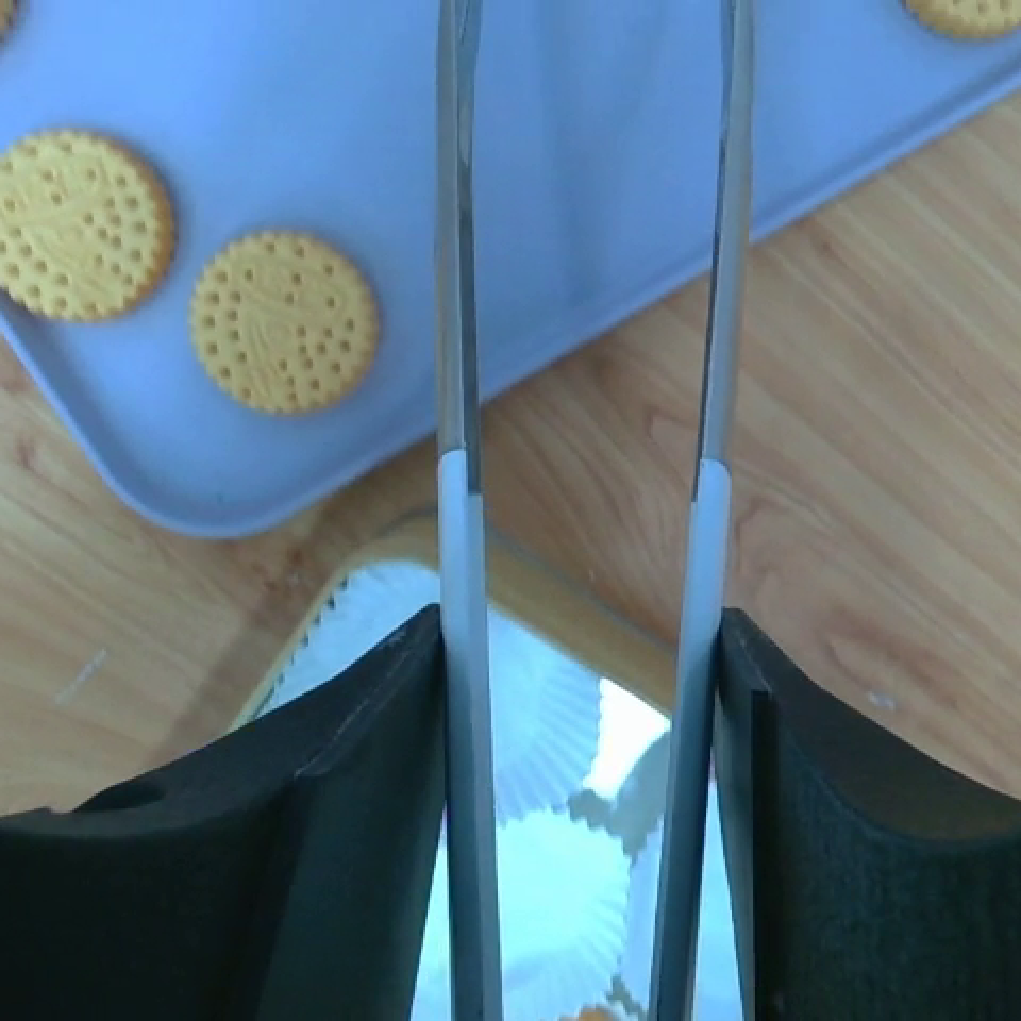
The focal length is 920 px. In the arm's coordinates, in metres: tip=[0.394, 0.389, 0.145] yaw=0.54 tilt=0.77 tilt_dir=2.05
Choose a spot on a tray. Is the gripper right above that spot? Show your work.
Tray: at (269, 94)
Where the gripper would land: (578, 532)
Offset right in the image: about -0.080 m
Offset up in the image: about 0.117 m
Image right, in the arm's axes = (cos(yaw), sin(yaw)) = (cos(0.54), sin(0.54)) = (0.858, 0.514)
Image up, in the arm's axes = (-sin(yaw), cos(yaw)) = (-0.514, 0.858)
Move = offset right * image right + offset up * image up = -0.080 * (0.858, 0.514) + 0.117 * (-0.514, 0.858) = (-0.129, 0.059) m
New position = tip + move = (0.394, 0.389) + (-0.129, 0.059) = (0.265, 0.448) m
Length of the move = sqrt((-0.129)^2 + 0.059^2) = 0.142 m
Lined up (within 0.02 m)? 0.142 >= 0.02, so no
